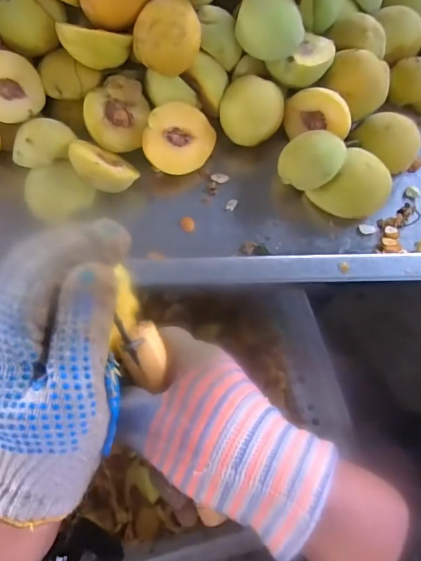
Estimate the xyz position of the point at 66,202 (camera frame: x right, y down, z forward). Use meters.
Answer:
(-0.128, -0.069, 0.382)

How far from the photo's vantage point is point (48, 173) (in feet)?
1.229

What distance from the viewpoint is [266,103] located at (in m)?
0.384

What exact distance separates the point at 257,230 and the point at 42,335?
0.776 ft

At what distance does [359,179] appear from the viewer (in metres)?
0.369

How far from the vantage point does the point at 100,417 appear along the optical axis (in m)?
0.200

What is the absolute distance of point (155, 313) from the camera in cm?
59.5

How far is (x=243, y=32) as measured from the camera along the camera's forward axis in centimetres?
37.2

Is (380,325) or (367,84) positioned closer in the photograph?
(367,84)

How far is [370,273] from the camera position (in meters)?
0.326

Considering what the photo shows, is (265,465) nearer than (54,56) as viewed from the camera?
Yes

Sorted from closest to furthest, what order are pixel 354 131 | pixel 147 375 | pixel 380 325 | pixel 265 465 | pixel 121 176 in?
pixel 265 465 → pixel 147 375 → pixel 121 176 → pixel 354 131 → pixel 380 325

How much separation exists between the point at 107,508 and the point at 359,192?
0.432m

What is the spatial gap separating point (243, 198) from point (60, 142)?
0.552 feet

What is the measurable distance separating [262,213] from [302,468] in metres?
0.245

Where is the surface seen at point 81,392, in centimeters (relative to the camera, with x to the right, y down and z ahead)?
(-5.6, 4.9, 18.9)

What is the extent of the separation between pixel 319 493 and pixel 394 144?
326 mm

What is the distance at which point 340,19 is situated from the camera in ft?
1.354

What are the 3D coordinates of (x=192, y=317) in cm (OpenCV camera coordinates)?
(-2.5, 5.0, 58.6)

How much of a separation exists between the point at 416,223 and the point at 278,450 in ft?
0.930

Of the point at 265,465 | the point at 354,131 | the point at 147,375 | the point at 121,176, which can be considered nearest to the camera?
the point at 265,465

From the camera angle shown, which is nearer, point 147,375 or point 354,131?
point 147,375

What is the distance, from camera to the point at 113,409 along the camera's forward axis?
8.15 inches
